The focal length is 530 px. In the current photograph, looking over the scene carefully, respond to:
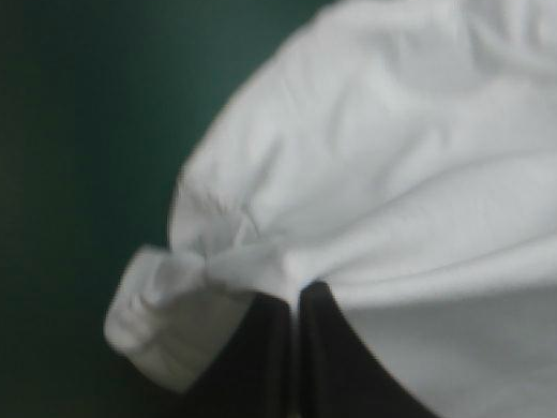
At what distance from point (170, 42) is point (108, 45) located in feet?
0.160

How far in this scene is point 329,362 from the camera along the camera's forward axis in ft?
0.276

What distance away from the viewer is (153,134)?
0.399 meters

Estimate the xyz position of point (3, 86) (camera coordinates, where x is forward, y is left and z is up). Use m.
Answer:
(0.410, 0.210, 0.094)

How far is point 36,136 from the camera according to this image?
0.400 meters

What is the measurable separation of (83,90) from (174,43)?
3.13 inches

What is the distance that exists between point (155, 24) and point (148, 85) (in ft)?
0.184

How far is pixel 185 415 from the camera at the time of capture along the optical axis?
7.1 centimetres

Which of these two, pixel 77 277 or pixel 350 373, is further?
pixel 77 277

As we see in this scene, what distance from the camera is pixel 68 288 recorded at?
0.362 m

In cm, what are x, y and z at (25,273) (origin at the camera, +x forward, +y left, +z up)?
(36.7, 17.0, -4.3)

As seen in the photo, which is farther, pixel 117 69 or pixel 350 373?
pixel 117 69

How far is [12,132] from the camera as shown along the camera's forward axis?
15.80 inches

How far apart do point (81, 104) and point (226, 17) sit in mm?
134

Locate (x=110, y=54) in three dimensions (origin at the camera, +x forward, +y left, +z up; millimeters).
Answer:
(420, 133, 123)

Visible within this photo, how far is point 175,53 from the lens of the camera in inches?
16.55

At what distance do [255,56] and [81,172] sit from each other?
0.158 meters

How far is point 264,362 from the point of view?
3.33 inches

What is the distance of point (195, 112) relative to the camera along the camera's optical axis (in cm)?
39.5

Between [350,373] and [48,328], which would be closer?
[350,373]

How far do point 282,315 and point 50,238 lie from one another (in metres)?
0.317
